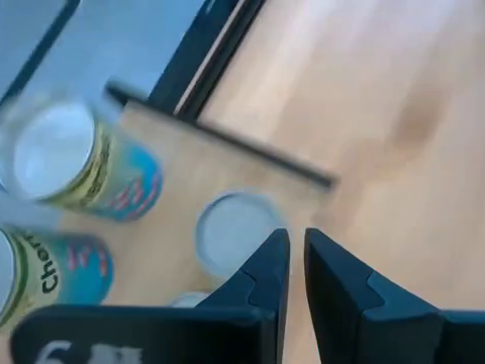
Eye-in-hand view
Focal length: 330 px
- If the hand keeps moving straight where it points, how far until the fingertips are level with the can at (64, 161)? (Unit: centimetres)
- 8.0 centimetres from the fingertips.
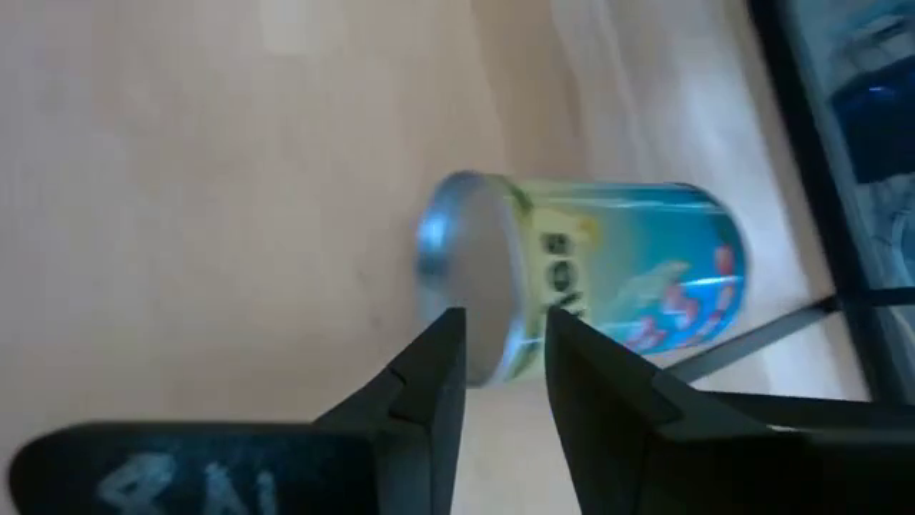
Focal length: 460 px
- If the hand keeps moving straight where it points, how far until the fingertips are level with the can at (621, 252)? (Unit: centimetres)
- 2.8 centimetres from the fingertips.
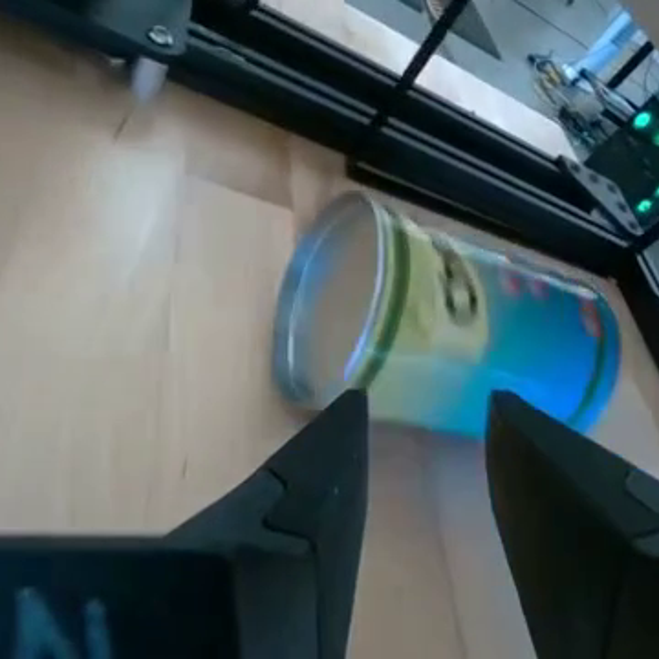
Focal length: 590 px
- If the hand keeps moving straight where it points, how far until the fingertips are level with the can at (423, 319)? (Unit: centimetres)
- 5.6 centimetres from the fingertips.
